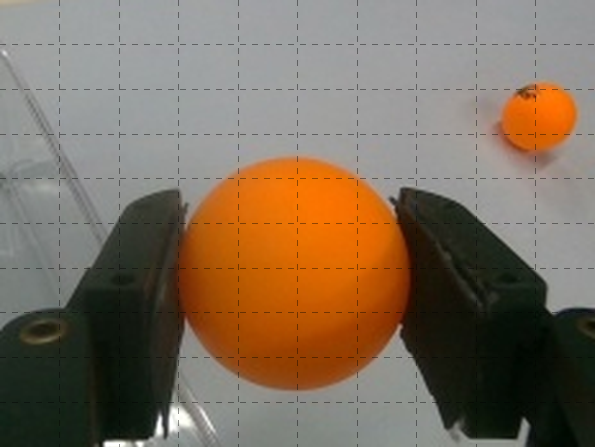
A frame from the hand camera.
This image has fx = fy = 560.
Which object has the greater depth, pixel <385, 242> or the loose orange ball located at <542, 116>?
the loose orange ball located at <542, 116>
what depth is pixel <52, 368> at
6.0 cm
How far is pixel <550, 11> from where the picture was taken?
47.9 cm
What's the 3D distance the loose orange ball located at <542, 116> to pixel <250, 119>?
16.8 cm
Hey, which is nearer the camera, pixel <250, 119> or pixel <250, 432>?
pixel <250, 432>
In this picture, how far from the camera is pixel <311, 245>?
7.6 cm
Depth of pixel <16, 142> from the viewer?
24.4 cm
